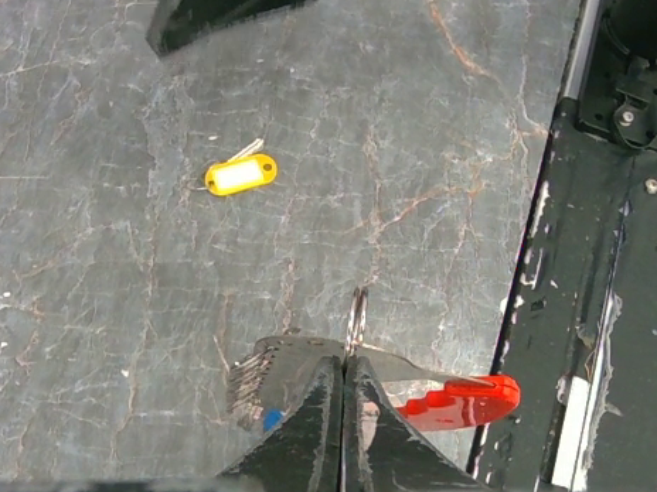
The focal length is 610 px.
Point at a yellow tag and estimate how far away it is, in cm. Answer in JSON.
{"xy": [248, 173], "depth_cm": 40.9}
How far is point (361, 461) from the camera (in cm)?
8.6
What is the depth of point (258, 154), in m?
0.415
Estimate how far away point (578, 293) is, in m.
0.411
